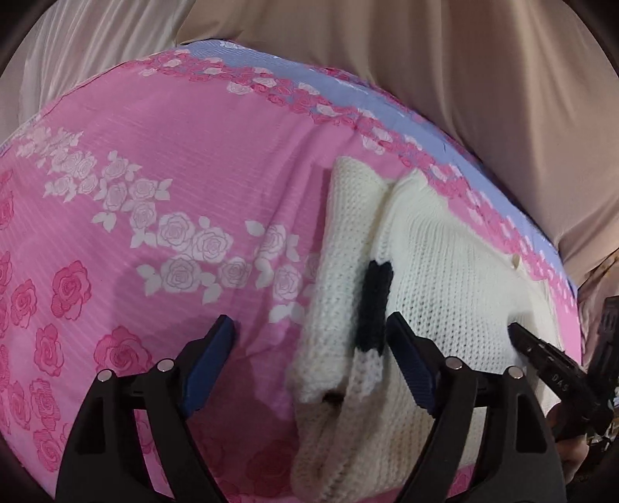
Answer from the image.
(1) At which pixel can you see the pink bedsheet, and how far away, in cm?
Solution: (154, 174), 14.7 cm
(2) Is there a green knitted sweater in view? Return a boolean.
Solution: false
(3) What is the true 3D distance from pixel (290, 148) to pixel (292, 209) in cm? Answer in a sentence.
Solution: A string stretched from pixel (290, 148) to pixel (292, 209) would measure 8.2 cm.
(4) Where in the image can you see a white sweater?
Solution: (444, 271)
